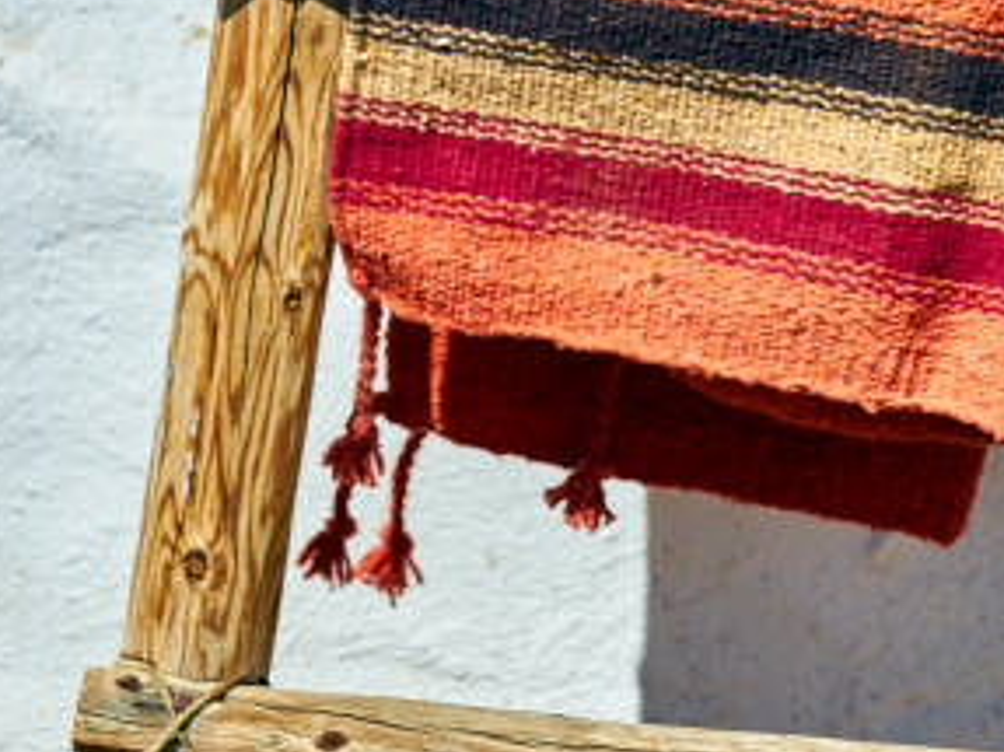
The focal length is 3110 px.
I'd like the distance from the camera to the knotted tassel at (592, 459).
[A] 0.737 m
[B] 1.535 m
B

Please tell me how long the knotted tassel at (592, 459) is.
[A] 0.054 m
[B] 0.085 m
B

